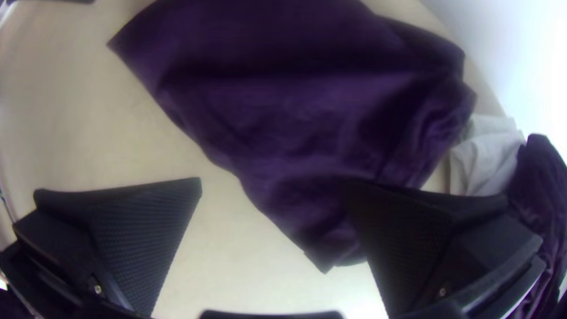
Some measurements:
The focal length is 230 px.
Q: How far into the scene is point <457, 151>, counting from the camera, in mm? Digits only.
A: 206
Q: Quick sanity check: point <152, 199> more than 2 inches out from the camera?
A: yep
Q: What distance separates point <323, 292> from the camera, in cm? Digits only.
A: 21.9
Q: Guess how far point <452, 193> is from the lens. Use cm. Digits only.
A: 21.3
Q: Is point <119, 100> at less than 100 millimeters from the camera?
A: nope
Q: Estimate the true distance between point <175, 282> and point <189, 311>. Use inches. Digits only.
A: 1.8
